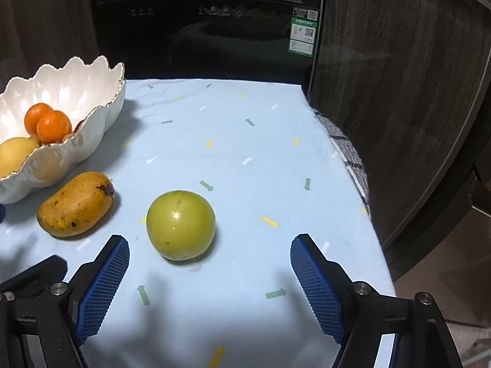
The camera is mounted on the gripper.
Q: What depth does the camera see the green fruit at column 180, row 220 at?
A: 150 millimeters
B: 40 millimeters
C: 78 millimeters
A: A: 150 millimeters
Q: Could you tell me whether the green fruit at column 180, row 220 would fit into a gap 20 millimeters wide?
A: Yes
B: No
A: B: No
Q: Not the pixel distance, the real one: how far is the white scalloped bowl at column 90, row 93 from the mango at column 83, row 200?
A: 214 millimeters
B: 117 millimeters
C: 391 millimeters
A: A: 214 millimeters
